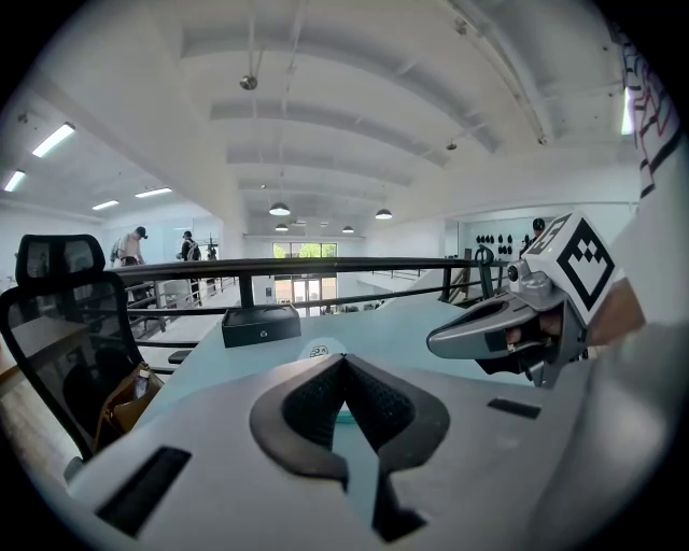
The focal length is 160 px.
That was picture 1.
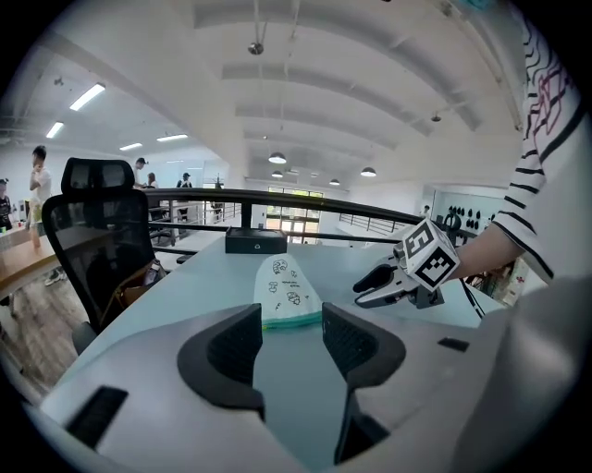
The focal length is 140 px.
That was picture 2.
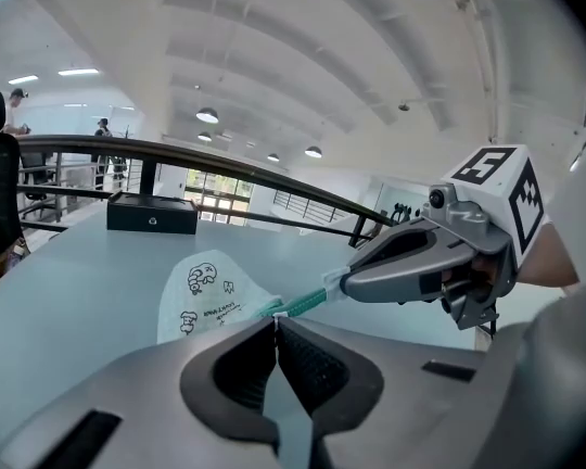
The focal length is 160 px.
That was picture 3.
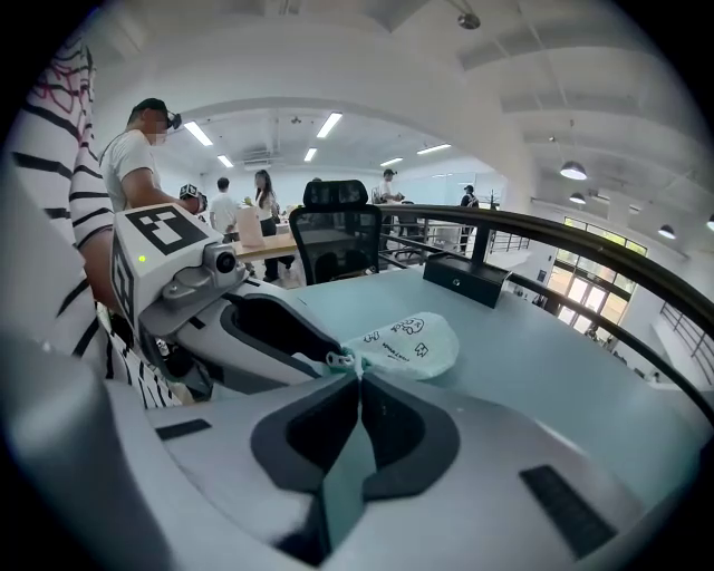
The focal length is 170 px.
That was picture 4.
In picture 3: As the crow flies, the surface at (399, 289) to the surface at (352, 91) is four hundred eighty-one centimetres.
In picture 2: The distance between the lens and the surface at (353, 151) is four hundred seventy centimetres.
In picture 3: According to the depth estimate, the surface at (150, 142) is forty-five centimetres from the camera.
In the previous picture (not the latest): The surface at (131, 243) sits twenty-seven centimetres from the camera.
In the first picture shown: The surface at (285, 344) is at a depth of forty-seven centimetres.
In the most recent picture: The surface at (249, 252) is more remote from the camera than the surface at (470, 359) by eighty centimetres.
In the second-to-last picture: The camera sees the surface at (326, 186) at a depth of five hundred ninety-six centimetres.
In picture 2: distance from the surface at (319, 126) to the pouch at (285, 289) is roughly five hundred four centimetres
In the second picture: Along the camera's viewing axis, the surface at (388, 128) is three hundred twenty-one centimetres out.
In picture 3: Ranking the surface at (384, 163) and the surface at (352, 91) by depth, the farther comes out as the surface at (384, 163).
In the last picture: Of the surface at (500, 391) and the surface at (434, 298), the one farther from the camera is the surface at (434, 298).
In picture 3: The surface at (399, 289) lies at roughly eleven centimetres from the camera.
